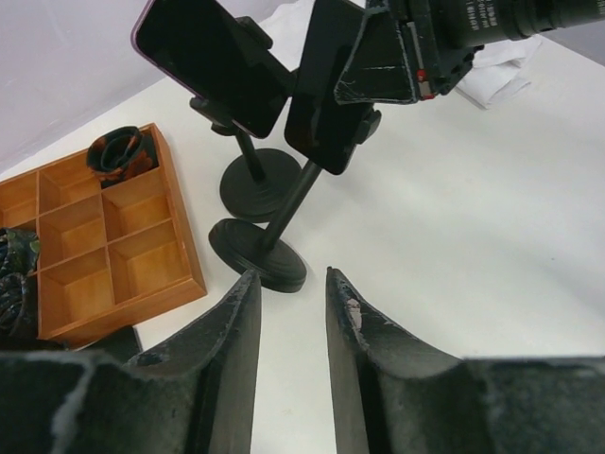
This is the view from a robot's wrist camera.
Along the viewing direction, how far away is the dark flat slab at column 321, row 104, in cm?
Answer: 34.0 cm
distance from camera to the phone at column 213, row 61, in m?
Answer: 0.331 m
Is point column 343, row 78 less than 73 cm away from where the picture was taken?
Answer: Yes
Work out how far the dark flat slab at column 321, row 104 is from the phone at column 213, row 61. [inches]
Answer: 3.7 in
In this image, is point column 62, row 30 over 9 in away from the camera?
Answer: Yes
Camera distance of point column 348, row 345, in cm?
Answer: 8.2 cm
